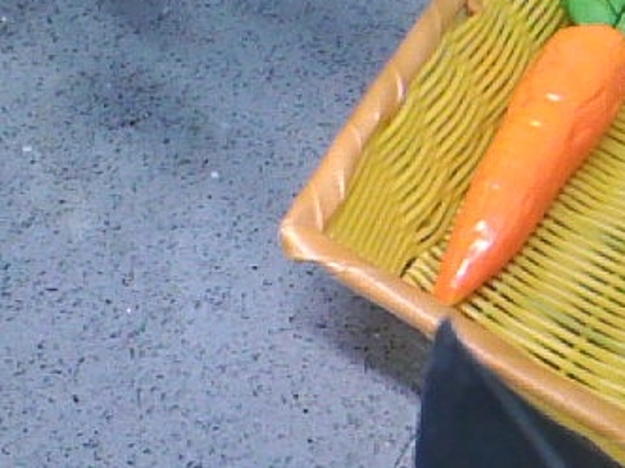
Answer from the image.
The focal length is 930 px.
**Question:** With x growing to the right, is centre_x minus the toy carrot's x greater than zero?
**Answer:** No.

**Question:** If someone said the camera shows the toy carrot on the gripper's right, would you agree or disagree?
**Answer:** Agree.

